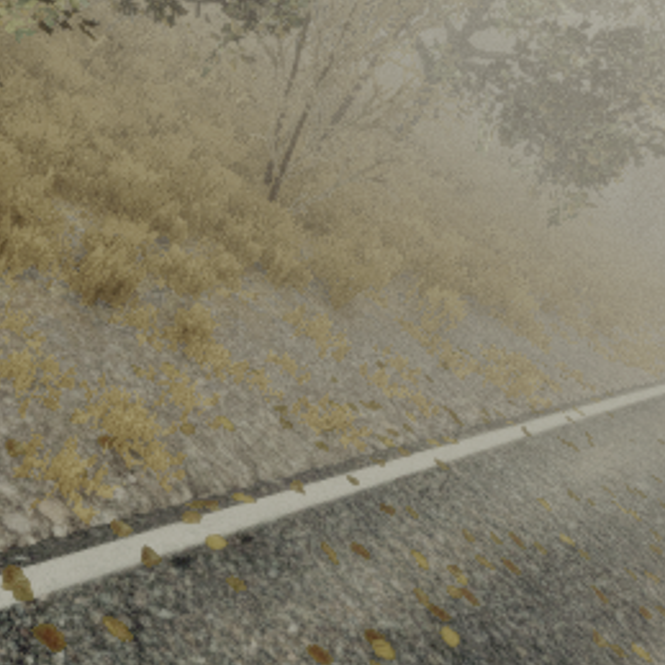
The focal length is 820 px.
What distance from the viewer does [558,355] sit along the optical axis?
14023 mm

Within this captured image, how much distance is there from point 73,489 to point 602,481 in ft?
21.6

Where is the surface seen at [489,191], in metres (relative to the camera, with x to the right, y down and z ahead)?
(3.93, -3.85, 22.21)

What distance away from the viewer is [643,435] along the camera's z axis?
40.2ft

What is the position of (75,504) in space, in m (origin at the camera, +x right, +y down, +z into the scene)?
(-1.45, 0.93, 4.63)

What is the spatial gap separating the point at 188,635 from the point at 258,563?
84cm

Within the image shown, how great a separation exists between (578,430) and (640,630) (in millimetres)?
3770

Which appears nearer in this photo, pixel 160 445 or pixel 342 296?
pixel 160 445

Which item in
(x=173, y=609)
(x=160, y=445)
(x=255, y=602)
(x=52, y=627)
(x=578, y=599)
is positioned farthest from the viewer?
(x=578, y=599)

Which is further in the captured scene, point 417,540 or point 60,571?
point 417,540

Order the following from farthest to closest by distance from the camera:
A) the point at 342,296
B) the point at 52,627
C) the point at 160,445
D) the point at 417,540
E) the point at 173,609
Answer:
the point at 342,296 > the point at 417,540 > the point at 160,445 > the point at 173,609 > the point at 52,627

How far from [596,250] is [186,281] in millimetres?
21838

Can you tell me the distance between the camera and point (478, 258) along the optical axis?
1489cm

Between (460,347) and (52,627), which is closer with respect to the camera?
(52,627)

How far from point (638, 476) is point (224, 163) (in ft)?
20.4

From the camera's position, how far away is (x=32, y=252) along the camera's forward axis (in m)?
6.15

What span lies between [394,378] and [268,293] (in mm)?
1575

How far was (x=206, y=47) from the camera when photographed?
642 inches

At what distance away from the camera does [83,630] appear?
12.8ft

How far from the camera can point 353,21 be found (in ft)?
32.3

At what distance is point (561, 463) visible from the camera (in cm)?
945

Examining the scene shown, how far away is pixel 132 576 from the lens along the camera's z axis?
435 centimetres

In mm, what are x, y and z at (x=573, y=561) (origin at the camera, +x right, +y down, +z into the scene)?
(1859, 1752, 7618)
